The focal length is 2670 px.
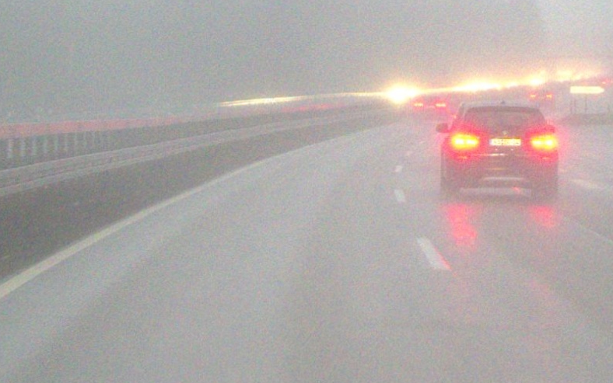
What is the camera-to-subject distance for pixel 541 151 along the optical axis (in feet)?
141

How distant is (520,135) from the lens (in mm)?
42734

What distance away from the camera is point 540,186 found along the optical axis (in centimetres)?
4286

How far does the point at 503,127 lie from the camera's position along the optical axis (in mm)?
42778

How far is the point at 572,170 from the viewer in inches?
1680

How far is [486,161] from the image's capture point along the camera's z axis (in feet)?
140

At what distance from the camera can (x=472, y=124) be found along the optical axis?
4288 cm

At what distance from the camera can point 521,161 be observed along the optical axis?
42.7 metres
